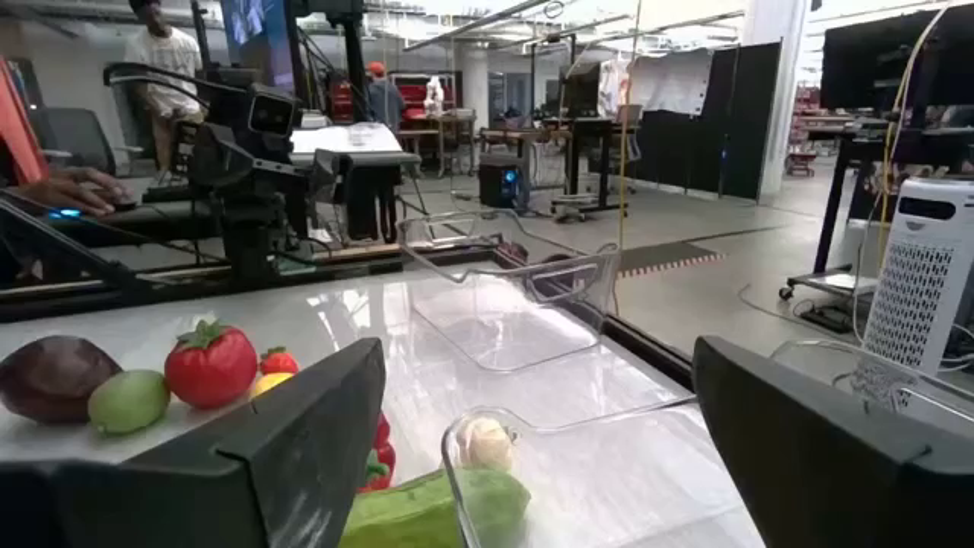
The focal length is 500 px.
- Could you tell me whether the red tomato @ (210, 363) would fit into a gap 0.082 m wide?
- yes
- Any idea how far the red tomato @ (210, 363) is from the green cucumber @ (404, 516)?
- about 0.228 m
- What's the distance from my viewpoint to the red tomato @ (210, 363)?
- about 0.394 m
